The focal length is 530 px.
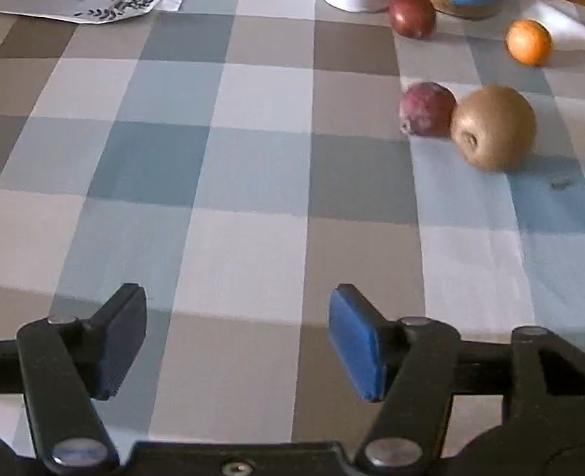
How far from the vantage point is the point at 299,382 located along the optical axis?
9.70 inches

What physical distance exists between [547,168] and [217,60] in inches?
9.65

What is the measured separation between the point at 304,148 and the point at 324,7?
0.532 ft

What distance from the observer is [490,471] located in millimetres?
59

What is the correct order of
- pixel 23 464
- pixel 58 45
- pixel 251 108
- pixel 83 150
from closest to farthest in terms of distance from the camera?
pixel 23 464, pixel 83 150, pixel 251 108, pixel 58 45

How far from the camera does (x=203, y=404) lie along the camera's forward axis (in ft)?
0.78

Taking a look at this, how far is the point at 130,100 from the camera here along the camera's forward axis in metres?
0.34

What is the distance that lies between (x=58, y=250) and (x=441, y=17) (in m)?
0.35

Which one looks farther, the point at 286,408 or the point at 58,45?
the point at 58,45

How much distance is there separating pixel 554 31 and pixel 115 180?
15.24 inches

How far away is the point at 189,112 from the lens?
337 millimetres

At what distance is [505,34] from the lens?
410mm

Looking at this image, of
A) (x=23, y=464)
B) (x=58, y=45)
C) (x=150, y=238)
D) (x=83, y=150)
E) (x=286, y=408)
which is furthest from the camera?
(x=58, y=45)

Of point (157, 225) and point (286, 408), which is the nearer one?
point (286, 408)

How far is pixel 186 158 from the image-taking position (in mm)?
315

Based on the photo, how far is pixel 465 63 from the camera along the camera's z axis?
38.4 cm

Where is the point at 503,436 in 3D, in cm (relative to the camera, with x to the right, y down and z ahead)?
(2.9, 2.8, 6.5)

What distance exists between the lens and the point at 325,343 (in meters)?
0.26

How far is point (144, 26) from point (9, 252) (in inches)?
8.56

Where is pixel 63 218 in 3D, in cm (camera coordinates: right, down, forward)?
(-13.0, -0.9, 28.5)

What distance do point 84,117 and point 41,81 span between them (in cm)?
5.8

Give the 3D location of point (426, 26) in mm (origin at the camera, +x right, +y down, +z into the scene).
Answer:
(106, -160, 379)

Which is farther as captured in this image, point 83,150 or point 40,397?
point 83,150
